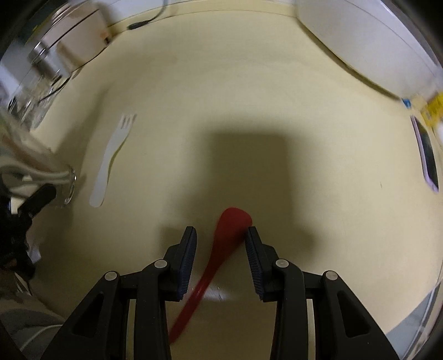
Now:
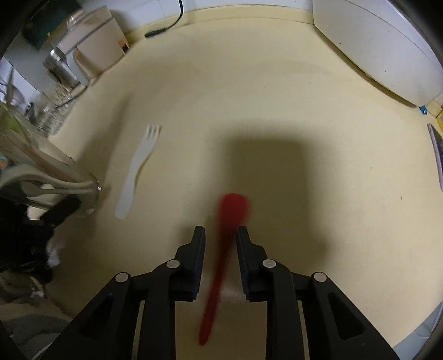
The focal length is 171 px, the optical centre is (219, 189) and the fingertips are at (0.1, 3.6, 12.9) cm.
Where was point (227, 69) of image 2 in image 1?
[208, 60]
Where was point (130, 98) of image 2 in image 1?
[109, 89]
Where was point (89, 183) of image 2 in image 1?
[66, 173]
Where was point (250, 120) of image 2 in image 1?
[231, 112]
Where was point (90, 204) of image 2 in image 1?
[67, 194]
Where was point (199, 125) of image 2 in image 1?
[175, 114]
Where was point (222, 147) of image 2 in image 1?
[201, 137]
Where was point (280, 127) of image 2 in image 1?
[263, 120]
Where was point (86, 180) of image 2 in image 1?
[63, 170]
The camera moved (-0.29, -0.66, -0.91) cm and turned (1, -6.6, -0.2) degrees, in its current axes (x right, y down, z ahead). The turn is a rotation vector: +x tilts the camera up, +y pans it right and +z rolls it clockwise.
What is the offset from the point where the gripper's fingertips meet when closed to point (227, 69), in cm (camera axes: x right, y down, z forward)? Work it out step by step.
Same point in image 1: (208, 60)
Lens distortion: too large to triangulate
Depth ~ 20.2 cm
Right of the camera ~ 1.1 cm
Down from the camera ~ -17.3 cm
From the fingertips = (right, down, depth) - fingertips = (1.1, -17.3, 20.2) - (0.1, 3.6, 12.9) = (1.0, -20.9, 7.3) cm
Between the fingers? no
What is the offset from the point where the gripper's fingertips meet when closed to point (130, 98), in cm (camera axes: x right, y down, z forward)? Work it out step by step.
Same point in image 1: (109, 89)
Lens distortion: too large to triangulate
Depth ~ 22.1 cm
Right of the camera ~ -14.4 cm
Down from the camera ~ -14.8 cm
From the fingertips = (right, down, depth) - fingertips = (-14.4, -14.8, 22.1) - (0.1, 3.6, 12.9) = (-14.5, -18.4, 9.2) cm
Between the fingers? no
